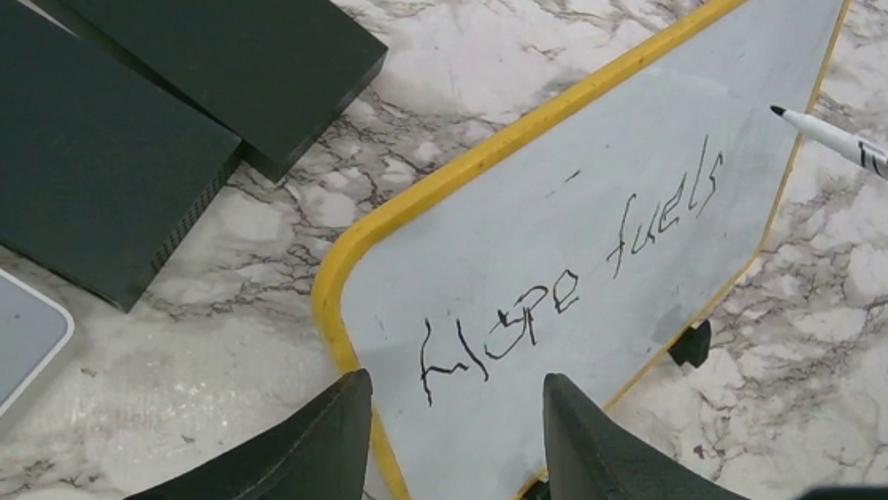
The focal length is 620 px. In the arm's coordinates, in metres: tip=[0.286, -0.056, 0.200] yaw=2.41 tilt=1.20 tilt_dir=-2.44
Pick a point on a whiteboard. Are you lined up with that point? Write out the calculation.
Whiteboard: at (568, 246)
Spot straight below the gripper: (404, 416)
Gap right in the picture: about 0.054 m
Gap up in the picture: about 0.060 m
Picture right, in the arm's axes = (cos(yaw), sin(yaw)) = (cos(2.41), sin(2.41)) = (-0.744, 0.668)
Picture up, in the arm's axes = (-sin(yaw), cos(yaw)) = (-0.668, -0.744)
Move = gap right * picture right + gap up * picture up = 0.054 * (-0.744, 0.668) + 0.060 * (-0.668, -0.744) = (-0.080, -0.009) m
Target = tip + move = (0.286, -0.056) + (-0.080, -0.009) = (0.206, -0.065) m
Distance to move = sqrt((-0.080)^2 + (-0.009)^2) = 0.081 m
Lined up (within 0.02 m)? 0.081 >= 0.02, so no
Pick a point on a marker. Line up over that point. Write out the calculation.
Marker: at (861, 151)
Spot straight below the gripper: (404, 416)
Gap right in the picture: about 0.180 m
Gap up in the picture: about 0.113 m
Picture right, in the arm's axes = (cos(yaw), sin(yaw)) = (cos(2.41), sin(2.41)) = (-0.744, 0.668)
Picture up, in the arm's axes = (-sin(yaw), cos(yaw)) = (-0.668, -0.744)
Move = gap right * picture right + gap up * picture up = 0.180 * (-0.744, 0.668) + 0.113 * (-0.668, -0.744) = (-0.209, 0.036) m
Target = tip + move = (0.286, -0.056) + (-0.209, 0.036) = (0.077, -0.020) m
Distance to move = sqrt((-0.209)^2 + 0.036^2) = 0.212 m
Lined up to begin with (within 0.02 m)? 0.212 >= 0.02, so no
